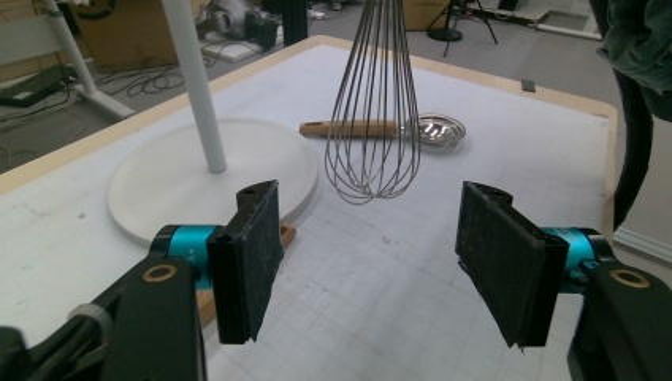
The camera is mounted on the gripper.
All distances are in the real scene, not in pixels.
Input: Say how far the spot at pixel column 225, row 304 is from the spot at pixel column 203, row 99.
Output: I'd say 268 mm.
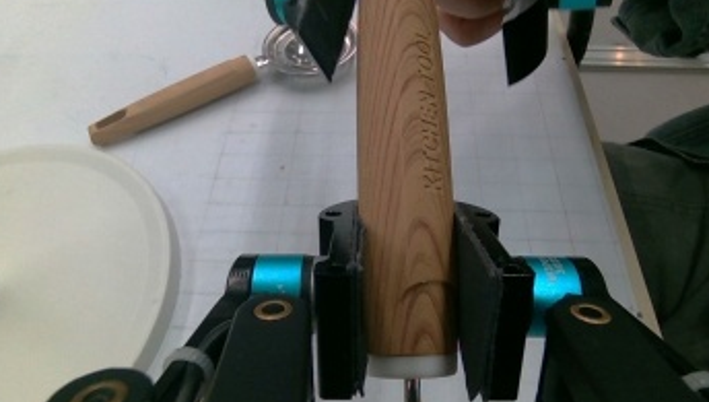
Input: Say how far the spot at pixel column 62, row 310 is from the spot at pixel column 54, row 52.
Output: I'd say 243 mm.
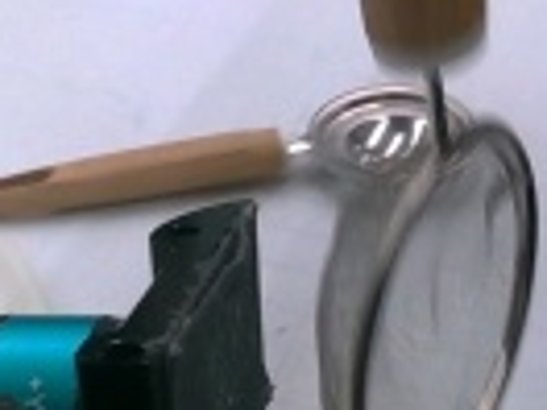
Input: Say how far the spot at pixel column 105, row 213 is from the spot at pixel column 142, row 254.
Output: I'd say 30 mm.
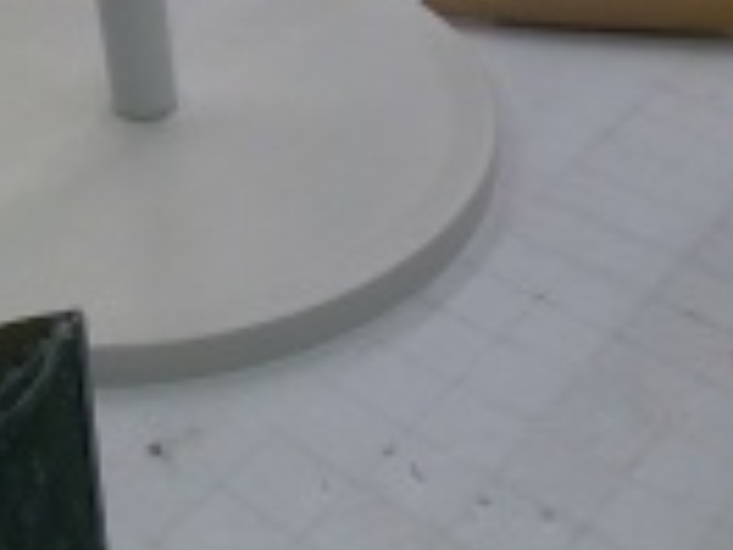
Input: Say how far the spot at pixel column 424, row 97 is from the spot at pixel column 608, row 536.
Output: I'd say 161 mm.
